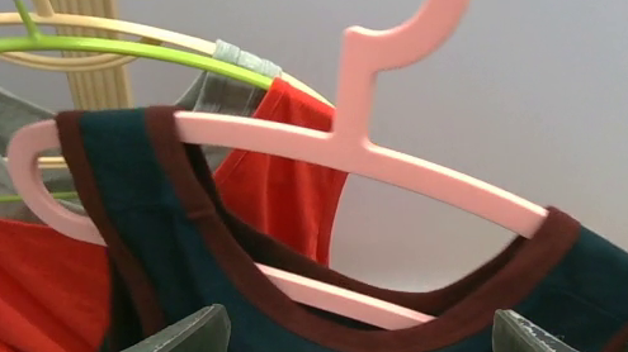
<question>For someone facing the lens head-on, which arm, left or right, could reach the red garment at 41,284 without crossing their body?
[A] left [B] right</question>
<answer>B</answer>
<question>Splitting the photo down the middle, which half would be wrong to throw away if the part of the grey garment at 1,113 is needed, right or left?
[A] right [B] left</question>
<answer>B</answer>
